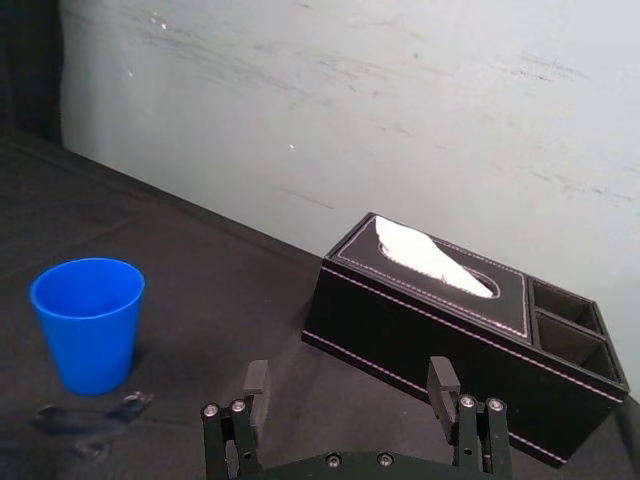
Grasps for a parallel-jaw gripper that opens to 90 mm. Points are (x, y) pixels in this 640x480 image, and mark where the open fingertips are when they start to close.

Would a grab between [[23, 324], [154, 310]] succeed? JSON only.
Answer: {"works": true}

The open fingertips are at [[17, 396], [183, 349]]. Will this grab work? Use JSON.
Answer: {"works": false, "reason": "slips"}

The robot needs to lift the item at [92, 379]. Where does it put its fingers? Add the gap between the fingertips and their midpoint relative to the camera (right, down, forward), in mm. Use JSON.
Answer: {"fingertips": [[15, 329], [159, 310]], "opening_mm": 85, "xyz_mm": [-158, 50, 268]}

